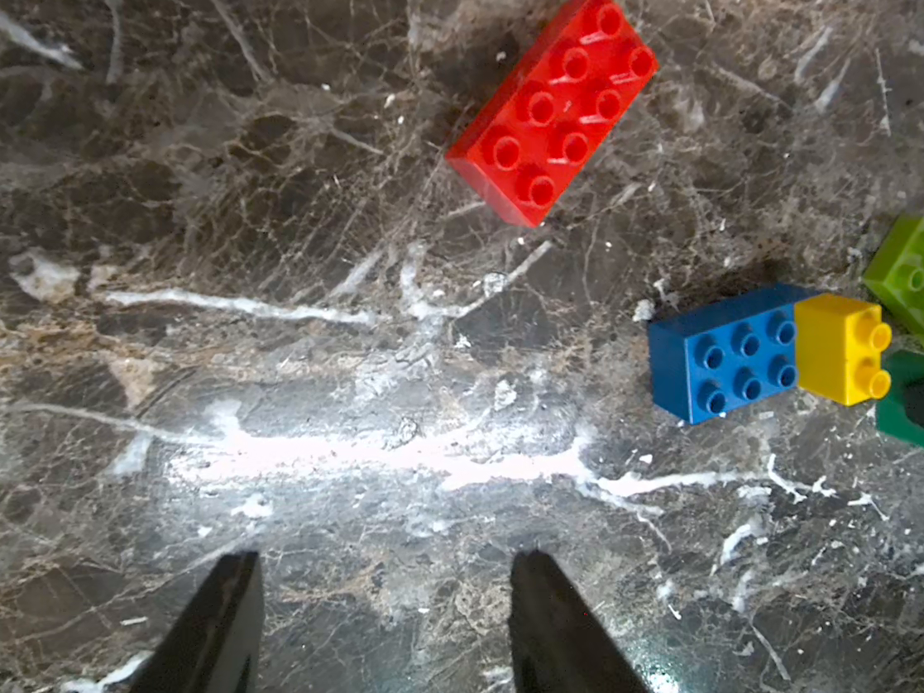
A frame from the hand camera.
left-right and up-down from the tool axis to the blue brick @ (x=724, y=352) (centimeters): 12.1 right, then 2.7 down
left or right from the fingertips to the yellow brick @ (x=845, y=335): right
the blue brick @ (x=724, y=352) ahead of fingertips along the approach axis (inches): 4.0
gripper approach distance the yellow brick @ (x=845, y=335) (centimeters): 9.6
